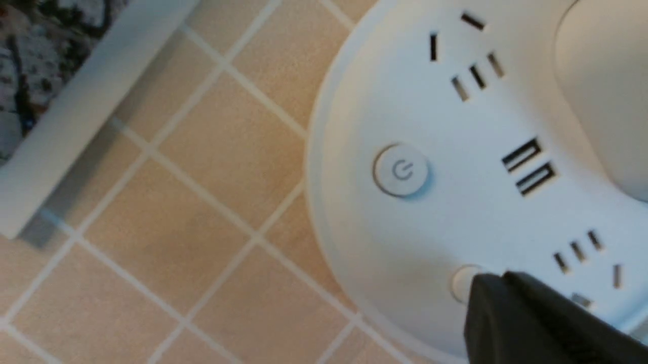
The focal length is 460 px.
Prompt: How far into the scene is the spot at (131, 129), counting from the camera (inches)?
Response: About 6.2 inches.

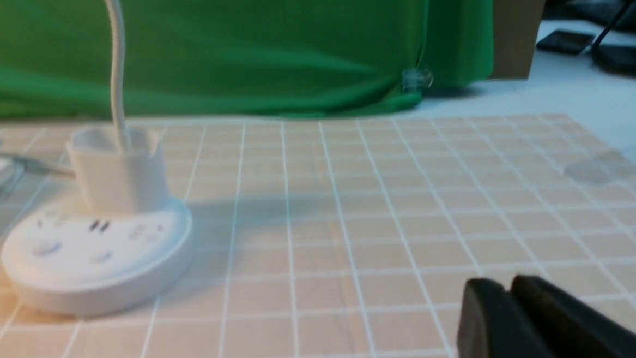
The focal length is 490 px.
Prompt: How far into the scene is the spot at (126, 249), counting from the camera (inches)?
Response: About 13.8 inches.

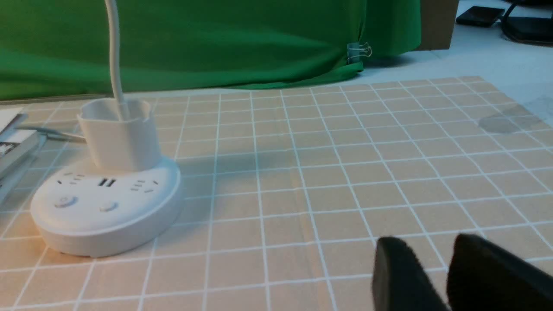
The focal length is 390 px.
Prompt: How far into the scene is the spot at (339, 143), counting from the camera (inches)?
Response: About 19.3 inches.

